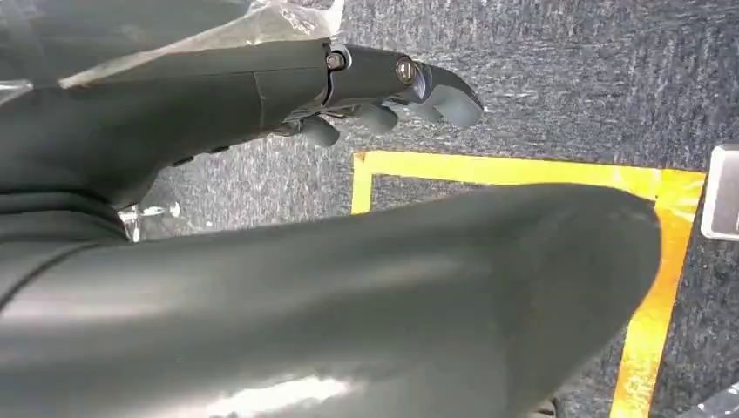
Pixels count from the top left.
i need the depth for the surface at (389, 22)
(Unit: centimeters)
65.3
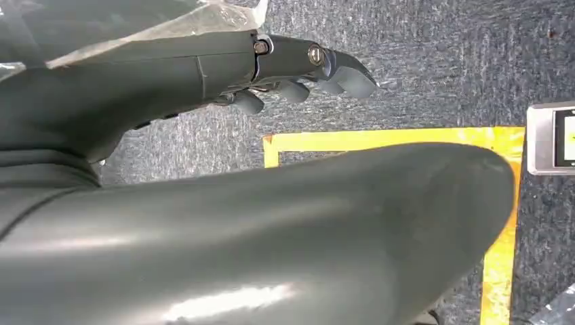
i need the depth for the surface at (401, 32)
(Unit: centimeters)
55.0
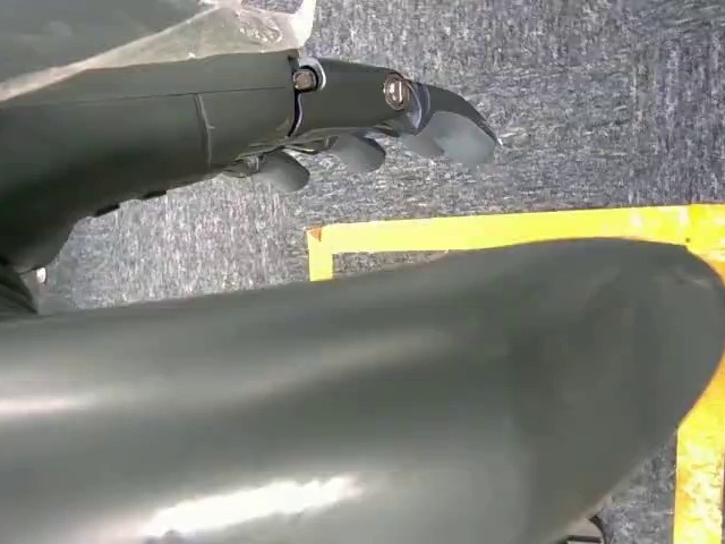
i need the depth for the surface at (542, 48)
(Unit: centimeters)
55.2
